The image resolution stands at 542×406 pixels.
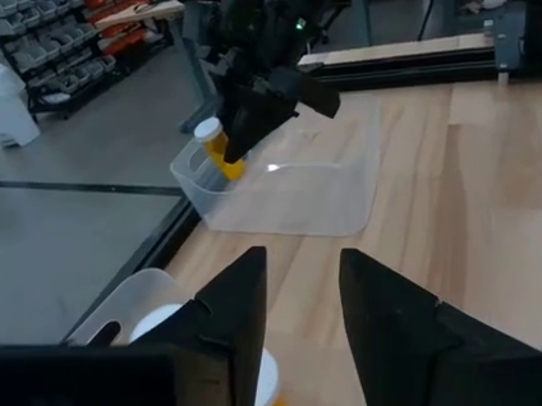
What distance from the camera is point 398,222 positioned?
1.280ft

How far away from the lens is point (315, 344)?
31.5 cm

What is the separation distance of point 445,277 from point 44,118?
446.7 cm

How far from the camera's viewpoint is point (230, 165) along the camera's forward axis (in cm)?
41.2

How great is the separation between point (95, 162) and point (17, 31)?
5.993 feet

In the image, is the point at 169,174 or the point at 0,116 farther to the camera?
the point at 0,116

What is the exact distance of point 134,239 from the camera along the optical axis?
2056 millimetres

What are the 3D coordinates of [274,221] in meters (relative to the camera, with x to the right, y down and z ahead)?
(0.003, 0.018, 0.415)

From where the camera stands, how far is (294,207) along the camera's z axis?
1.306 feet

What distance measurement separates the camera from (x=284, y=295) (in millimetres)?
358

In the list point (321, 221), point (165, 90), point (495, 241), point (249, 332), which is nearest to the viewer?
point (249, 332)

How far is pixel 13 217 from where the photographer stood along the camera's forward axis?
8.412 feet

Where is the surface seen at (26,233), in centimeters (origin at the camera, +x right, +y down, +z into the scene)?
(-141.5, 17.3, 237.9)

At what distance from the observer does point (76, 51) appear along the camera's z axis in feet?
14.043

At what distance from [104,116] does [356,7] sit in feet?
7.758

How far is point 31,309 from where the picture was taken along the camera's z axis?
6.000ft

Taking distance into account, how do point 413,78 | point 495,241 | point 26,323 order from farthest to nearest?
1. point 26,323
2. point 413,78
3. point 495,241

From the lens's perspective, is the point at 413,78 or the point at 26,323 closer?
the point at 413,78

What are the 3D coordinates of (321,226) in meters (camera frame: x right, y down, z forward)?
(0.049, 0.023, 0.402)

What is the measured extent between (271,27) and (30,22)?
4.363 meters

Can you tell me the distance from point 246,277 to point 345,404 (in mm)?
230

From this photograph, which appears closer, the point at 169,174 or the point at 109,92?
the point at 169,174

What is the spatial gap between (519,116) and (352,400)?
0.383 meters
